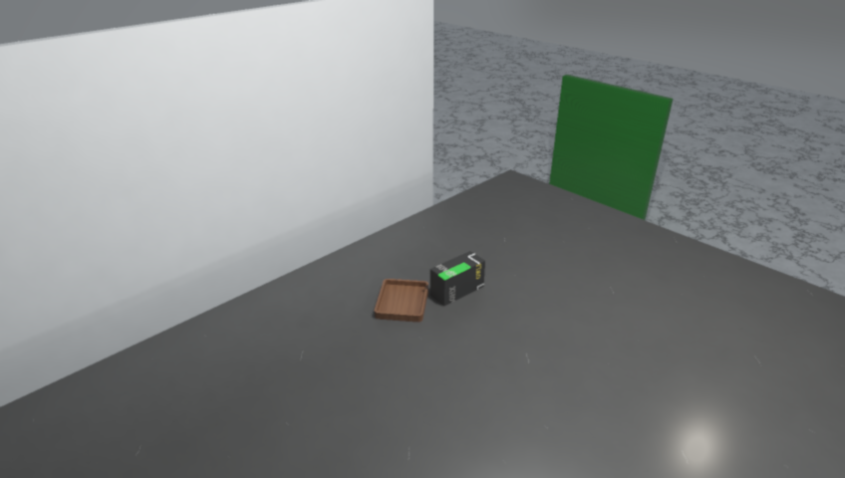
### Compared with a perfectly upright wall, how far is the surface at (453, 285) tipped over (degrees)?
0°

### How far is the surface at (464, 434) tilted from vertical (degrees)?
90°

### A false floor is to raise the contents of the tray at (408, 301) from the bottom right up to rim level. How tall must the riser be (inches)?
0.4 inches

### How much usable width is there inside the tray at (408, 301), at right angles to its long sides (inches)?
2.9 inches

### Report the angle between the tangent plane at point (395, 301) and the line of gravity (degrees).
90°

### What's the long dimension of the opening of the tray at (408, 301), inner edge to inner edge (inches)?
3.5 inches

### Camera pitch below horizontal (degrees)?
32°

